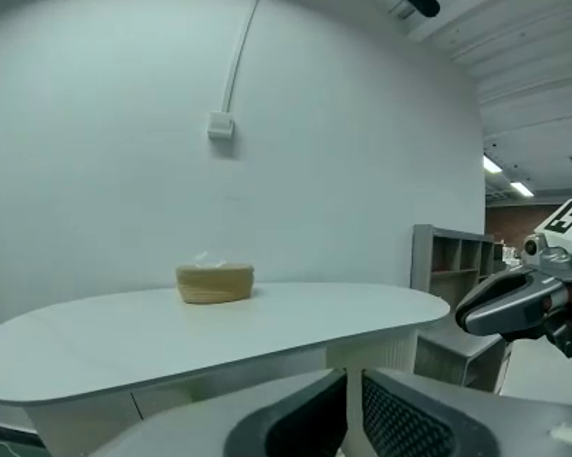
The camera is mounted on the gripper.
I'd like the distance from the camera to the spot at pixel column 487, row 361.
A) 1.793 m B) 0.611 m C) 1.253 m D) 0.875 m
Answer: D
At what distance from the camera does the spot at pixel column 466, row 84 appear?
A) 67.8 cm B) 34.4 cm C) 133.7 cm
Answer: C
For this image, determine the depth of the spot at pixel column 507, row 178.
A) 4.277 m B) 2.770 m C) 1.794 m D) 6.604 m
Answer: B
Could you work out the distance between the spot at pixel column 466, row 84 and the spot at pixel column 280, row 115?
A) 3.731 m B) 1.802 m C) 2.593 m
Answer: B
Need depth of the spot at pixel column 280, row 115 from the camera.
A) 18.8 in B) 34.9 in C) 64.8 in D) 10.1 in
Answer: B
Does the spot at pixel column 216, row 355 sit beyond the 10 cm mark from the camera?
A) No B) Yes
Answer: B
